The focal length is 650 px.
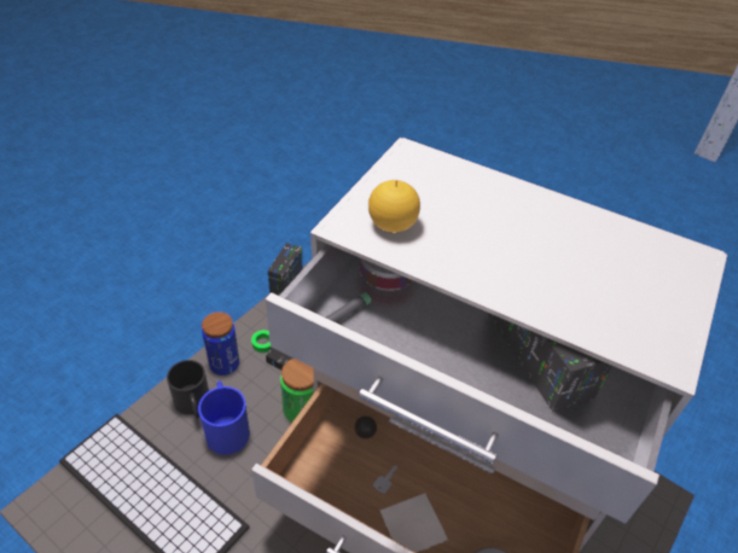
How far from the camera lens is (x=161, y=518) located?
1130 millimetres

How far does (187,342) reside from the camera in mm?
2333

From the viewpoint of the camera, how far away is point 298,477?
108.8 centimetres

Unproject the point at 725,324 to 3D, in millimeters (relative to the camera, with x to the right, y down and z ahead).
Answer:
(1385, 186, 2529)

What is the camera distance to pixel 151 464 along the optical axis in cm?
119.9

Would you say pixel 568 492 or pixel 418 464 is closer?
pixel 568 492

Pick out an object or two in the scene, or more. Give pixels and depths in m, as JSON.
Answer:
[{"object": "mug", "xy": [220, 412], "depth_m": 1.273}, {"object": "jar", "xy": [296, 388], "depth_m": 1.200}, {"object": "tile", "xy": [413, 524], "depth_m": 1.037}]

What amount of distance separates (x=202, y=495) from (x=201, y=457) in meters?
0.088

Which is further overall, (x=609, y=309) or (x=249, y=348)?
(x=249, y=348)

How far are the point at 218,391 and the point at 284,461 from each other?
21.9 cm

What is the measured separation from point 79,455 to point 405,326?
70.7 centimetres

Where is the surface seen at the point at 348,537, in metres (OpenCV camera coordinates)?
(-0.031, 0.390, 0.972)

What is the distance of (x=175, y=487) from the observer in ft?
3.840

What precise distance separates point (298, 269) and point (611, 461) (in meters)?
0.872

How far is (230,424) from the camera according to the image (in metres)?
1.169

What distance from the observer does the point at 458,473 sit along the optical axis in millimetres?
1107

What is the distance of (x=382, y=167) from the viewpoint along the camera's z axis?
38.88 inches

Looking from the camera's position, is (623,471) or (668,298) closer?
(623,471)
